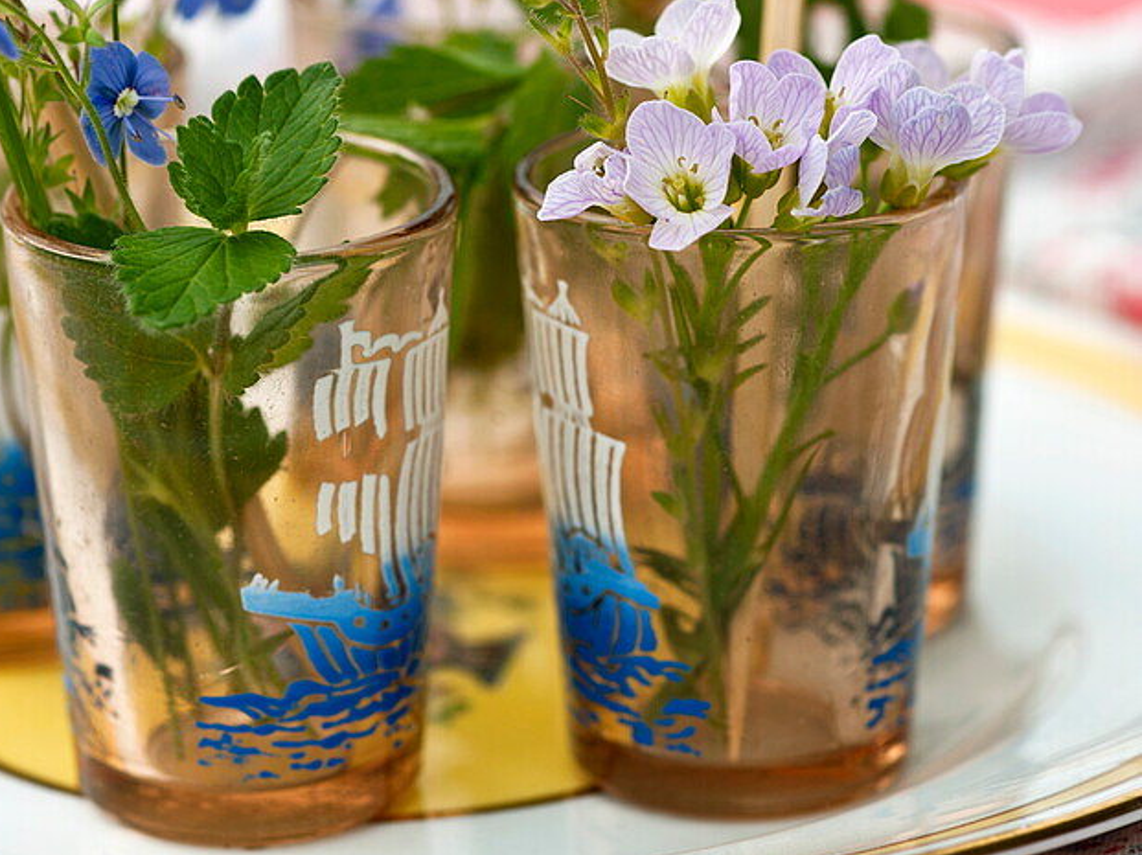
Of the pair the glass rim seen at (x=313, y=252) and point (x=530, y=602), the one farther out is point (x=530, y=602).
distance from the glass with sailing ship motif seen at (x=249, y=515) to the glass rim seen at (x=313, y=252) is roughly 2.8 cm
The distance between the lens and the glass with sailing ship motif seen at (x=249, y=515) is 34.1 cm.
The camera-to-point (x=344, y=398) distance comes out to 34.1 cm.
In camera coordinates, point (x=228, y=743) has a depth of 35.0 cm.
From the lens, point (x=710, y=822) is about 35.9 cm away.
